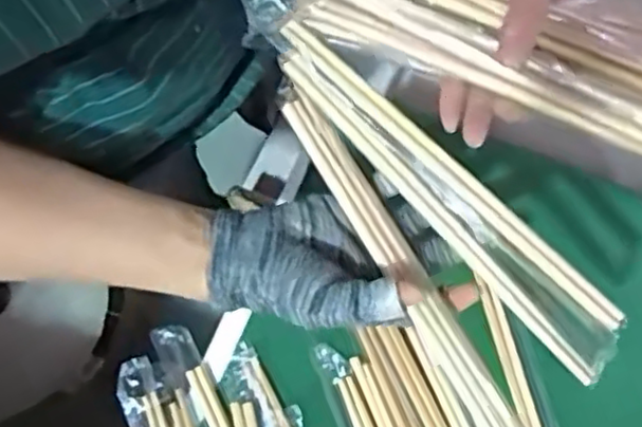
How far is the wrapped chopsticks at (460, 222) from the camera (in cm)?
38.1
